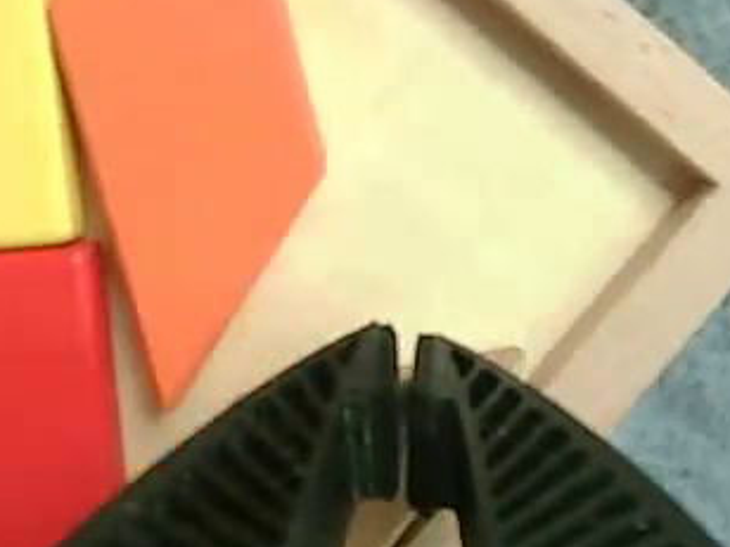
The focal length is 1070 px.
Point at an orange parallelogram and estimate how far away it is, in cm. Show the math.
Position in the image: (183, 147)
Edge pixels: (72, 111), (297, 54)
Apparent size = sqrt((297 - 72)^2 + (111 - 54)^2) = 232 px
Real size: about 2.5 cm
Depth = focal length * real size / apparent size = 1070 * 2.5 / 232 = 11.5 cm
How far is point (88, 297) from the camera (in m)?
0.120
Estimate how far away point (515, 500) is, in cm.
9.6
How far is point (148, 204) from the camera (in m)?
0.119
